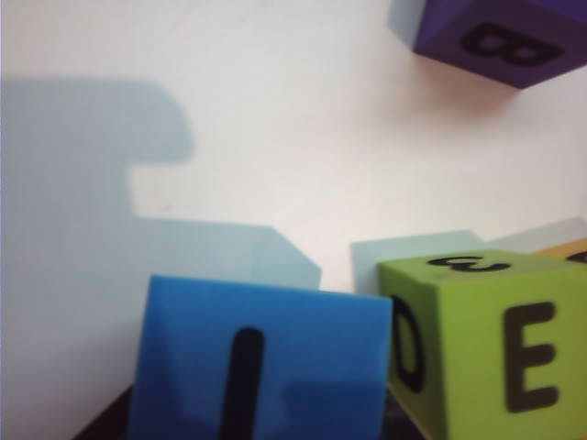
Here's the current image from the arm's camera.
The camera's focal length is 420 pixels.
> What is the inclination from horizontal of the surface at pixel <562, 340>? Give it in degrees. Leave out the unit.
6
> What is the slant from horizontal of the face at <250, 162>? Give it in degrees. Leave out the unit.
0
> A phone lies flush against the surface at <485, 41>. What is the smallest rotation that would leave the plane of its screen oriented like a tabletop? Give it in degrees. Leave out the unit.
89
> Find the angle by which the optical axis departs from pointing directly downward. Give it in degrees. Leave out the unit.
8
